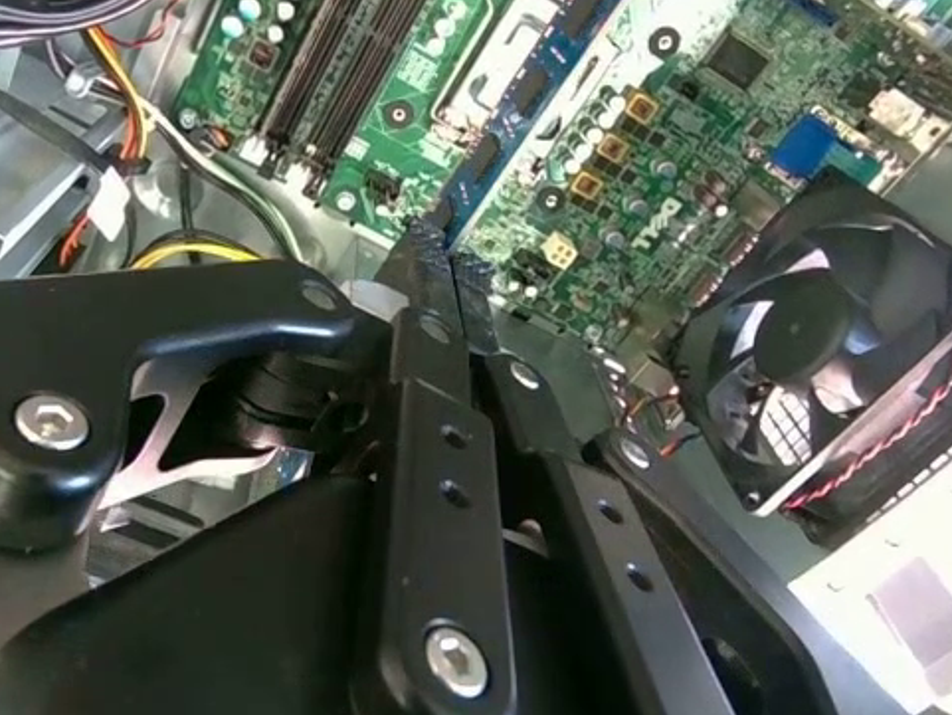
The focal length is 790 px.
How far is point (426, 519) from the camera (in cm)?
7.7
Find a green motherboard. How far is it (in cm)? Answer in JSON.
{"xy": [737, 76], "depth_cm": 30.4}
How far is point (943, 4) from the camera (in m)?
0.291
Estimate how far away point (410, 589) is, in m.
0.068
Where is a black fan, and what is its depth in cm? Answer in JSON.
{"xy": [802, 353], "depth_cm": 24.7}
